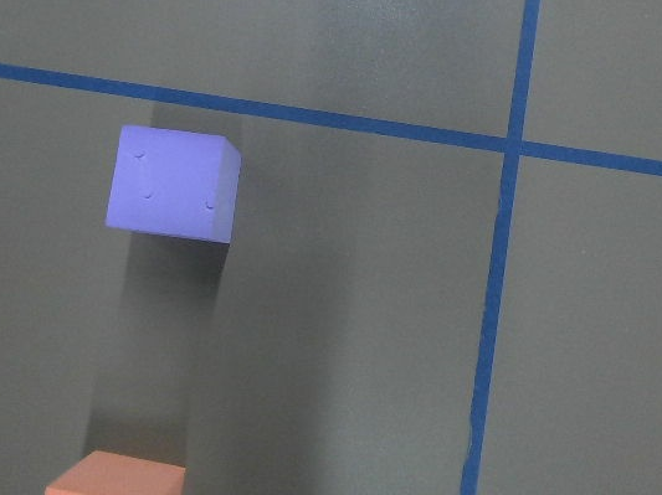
**Question:** Would the purple block make it through a 50 millimetres-wide passage?
**Answer:** no

